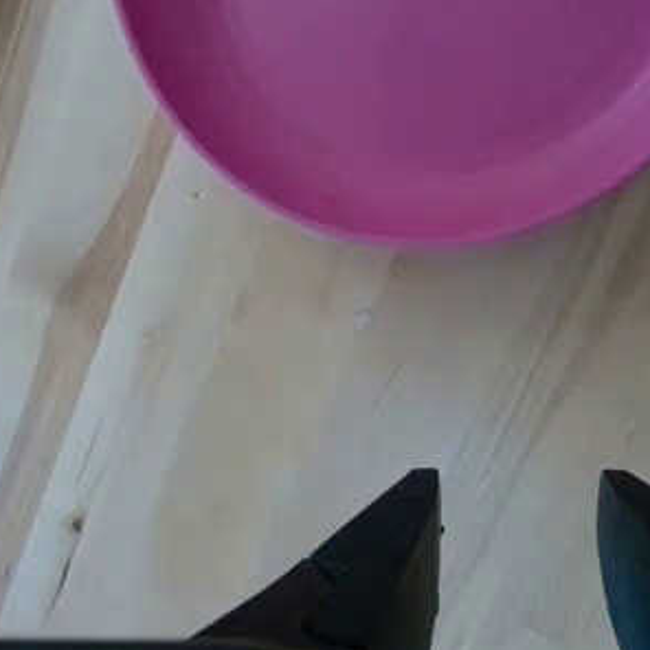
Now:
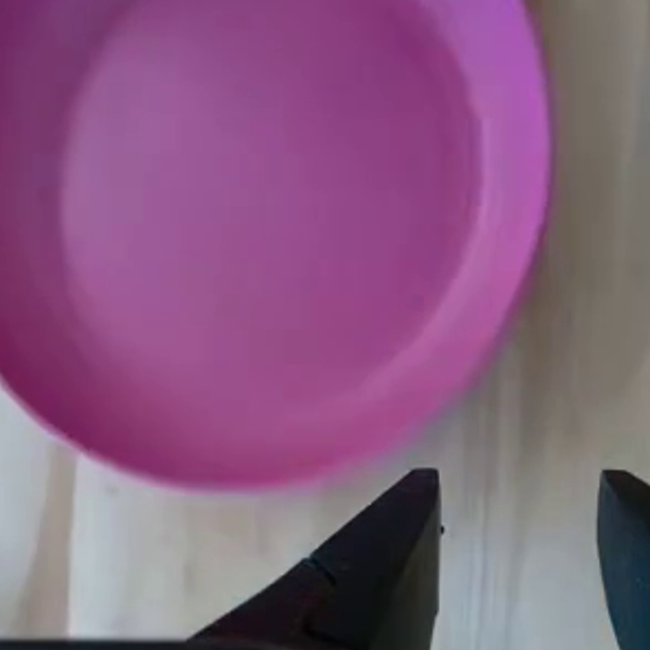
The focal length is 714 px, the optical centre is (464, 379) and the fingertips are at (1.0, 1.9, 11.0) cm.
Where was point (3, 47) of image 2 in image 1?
out of view
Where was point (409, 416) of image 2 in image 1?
[514, 218]
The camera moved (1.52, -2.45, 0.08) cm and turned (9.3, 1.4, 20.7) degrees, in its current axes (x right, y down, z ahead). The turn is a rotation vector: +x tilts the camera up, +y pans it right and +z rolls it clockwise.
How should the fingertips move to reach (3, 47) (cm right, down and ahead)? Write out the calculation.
Match in image 1: out of view, so can't triangulate
Depth: about 22.0 cm
Right of the camera: about -14.4 cm
Down from the camera: about -10.4 cm
Offset = (right, down, depth) - fingertips = (-14.4, -10.4, 22.0) - (1.0, 1.9, 11.0) = (-15.4, -12.3, 11.0) cm
Is that point where the fingertips would close? no
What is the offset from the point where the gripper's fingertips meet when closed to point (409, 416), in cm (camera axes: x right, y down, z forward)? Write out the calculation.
Match in image 1: (514, 218)
Lens distortion: small
Without the rotation = (514, 218) rotated by (-9.3, -1.4, -20.7) degrees = (458, 330)
Shift in y = 330 - 416 = -86 px
Pixels from centre = 330 - 379 = -49 px
Depth = (focal length * move down - pixels from centre * move ahead) / shift = (714 * (-2.45) - (-49) * 0.08) / (-86) = (-1749.3 - (-3.92)) / (-86) = -1745.38 / (-86) = 20.3 cm
Right of the camera = (x - centre x) * depth / focal length = (409 - 464) * 20.3 / 714 = -1.6 cm
Down from the camera = (y - centre y) * depth / focal length = (416 - 379) * 20.3 / 714 = 1.1 cm
Offset = (right, down, depth) - fingertips = (-1.6, 1.1, 20.3) - (1.0, 1.9, 11.0) = (-2.6, -0.8, 9.3) cm
Is that point where the fingertips would close? no
